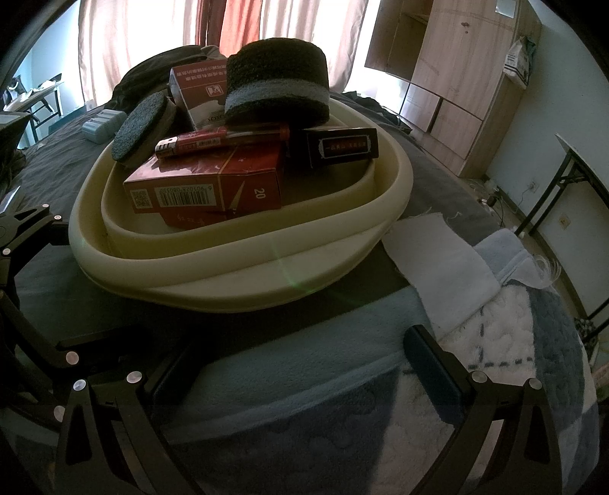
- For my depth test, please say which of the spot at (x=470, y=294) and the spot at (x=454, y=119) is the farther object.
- the spot at (x=454, y=119)
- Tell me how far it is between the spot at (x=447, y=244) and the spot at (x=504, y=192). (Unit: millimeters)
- about 1888 mm
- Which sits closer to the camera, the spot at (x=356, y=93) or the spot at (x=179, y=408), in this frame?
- the spot at (x=179, y=408)
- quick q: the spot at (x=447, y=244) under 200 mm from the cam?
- yes
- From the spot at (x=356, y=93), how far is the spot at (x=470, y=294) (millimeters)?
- about 2077 mm
